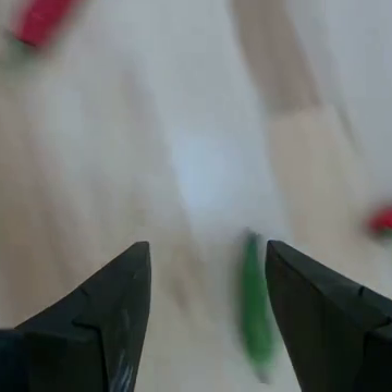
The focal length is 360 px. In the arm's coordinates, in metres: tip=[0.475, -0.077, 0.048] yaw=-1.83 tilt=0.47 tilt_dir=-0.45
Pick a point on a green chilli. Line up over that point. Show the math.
Green chilli: pixel (257, 310)
Where the gripper would land: (189, 251)
Offset right in the image ≈ 0.029 m
Offset up in the image ≈ -0.025 m
Image right, in the arm's axes = (cos(yaw), sin(yaw)) = (cos(-1.83), sin(-1.83)) = (-0.256, -0.967)
Image up, in the arm's axes = (-sin(yaw), cos(yaw)) = (0.967, -0.256)
Move = offset right × image right + offset up × image up = 0.029 × (-0.256, -0.967) + (-0.025) × (0.967, -0.256) = (-0.032, -0.022) m
New position = tip + move = (0.475, -0.077) + (-0.032, -0.022) = (0.443, -0.099) m
Length of the move = √((-0.032)² + (-0.022)²) = 0.039 m
Lined up before the move (within 0.02 m)? 0.039 ≥ 0.02, so no
